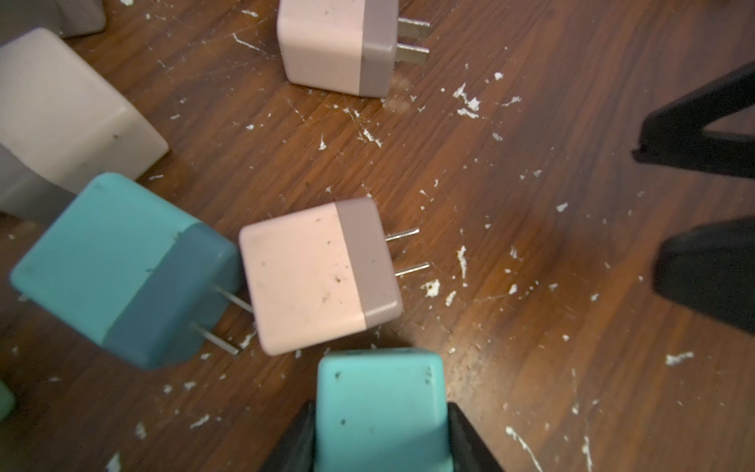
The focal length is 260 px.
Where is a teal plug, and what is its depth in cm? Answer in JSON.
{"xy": [380, 412], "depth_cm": 7.2}
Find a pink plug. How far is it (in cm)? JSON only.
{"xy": [319, 273], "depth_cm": 8.1}
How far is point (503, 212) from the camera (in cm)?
12.6
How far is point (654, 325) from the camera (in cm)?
13.1
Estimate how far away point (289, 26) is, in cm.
9.7
